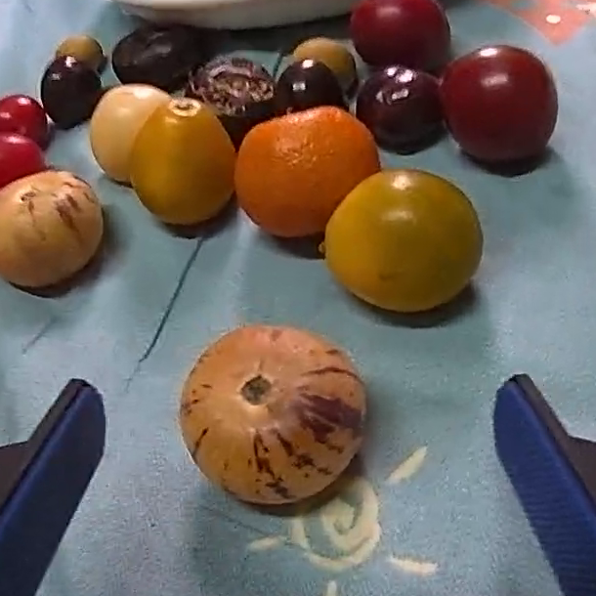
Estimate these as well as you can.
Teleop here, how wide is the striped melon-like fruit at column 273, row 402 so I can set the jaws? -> 40 millimetres
